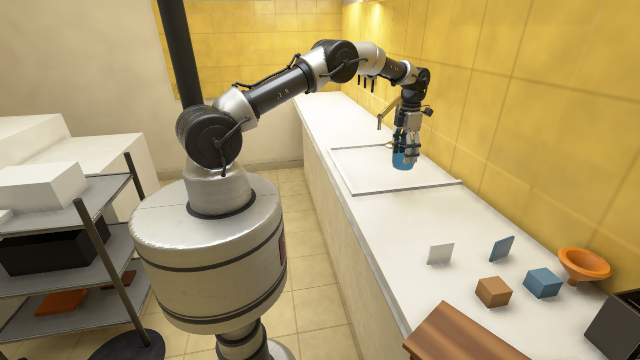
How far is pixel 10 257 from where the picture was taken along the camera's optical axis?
1303 millimetres

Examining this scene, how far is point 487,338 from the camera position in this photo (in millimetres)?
594

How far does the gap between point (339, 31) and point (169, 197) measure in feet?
9.036

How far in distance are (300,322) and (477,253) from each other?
1.171 metres

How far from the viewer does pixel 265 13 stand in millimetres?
2722

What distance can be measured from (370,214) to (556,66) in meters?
0.688

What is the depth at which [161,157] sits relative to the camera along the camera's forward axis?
318.4cm

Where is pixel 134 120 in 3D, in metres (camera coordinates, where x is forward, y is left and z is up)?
(2.958, 1.912, 0.613)

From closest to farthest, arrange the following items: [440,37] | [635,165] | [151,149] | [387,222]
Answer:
[635,165]
[387,222]
[440,37]
[151,149]

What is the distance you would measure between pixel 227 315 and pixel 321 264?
1479 mm

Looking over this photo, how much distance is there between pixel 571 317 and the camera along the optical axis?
0.669 metres

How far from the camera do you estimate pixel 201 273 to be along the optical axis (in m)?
0.574

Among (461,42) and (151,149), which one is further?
(151,149)

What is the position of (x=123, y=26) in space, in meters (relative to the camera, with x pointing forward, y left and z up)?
(2.582, 1.768, 1.381)

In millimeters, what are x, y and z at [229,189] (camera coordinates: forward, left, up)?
(619, 195, -20)

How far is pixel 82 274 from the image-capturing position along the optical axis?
53.51 inches

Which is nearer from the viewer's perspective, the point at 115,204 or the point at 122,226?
the point at 122,226

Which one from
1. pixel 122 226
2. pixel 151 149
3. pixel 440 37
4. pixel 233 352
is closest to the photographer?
pixel 233 352

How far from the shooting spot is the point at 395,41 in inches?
67.04

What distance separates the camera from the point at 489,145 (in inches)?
41.56

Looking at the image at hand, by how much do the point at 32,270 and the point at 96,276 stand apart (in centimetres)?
30.9

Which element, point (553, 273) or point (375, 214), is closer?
point (553, 273)

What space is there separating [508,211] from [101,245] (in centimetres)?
160.5
